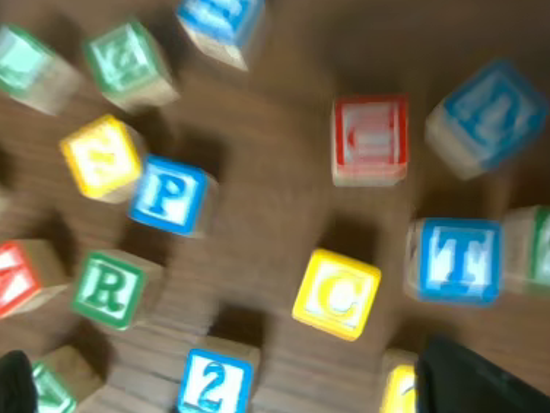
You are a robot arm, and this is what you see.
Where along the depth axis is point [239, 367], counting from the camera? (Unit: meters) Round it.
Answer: Approximately 0.20 m.
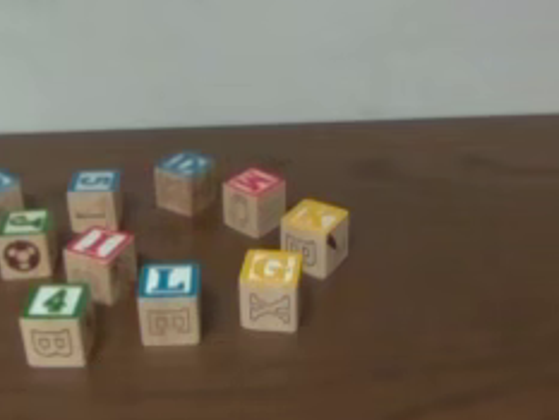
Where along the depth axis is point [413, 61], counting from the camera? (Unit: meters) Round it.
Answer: Approximately 0.63 m.
